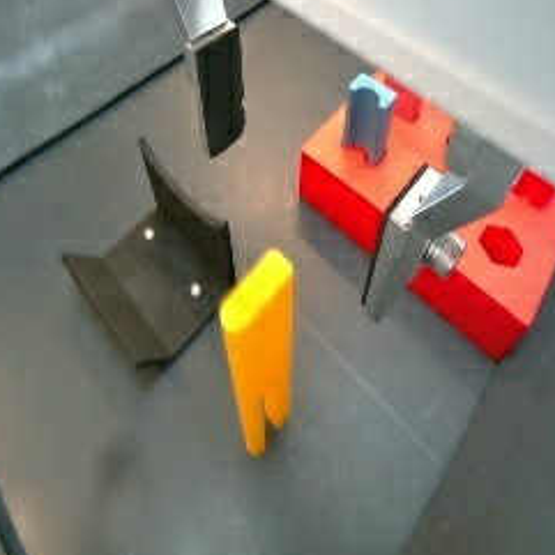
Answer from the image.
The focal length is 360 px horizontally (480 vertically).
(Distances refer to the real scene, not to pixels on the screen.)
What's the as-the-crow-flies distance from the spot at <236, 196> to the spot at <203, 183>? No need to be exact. Best guess: 4 centimetres.
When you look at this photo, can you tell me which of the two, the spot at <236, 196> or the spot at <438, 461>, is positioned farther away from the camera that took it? The spot at <236, 196> is more distant.
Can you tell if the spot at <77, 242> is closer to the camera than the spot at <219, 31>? No.
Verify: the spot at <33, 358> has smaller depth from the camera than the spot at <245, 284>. No.
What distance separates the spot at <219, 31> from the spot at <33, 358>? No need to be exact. They're about 31 centimetres apart.
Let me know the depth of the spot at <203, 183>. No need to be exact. The depth is 41 centimetres.
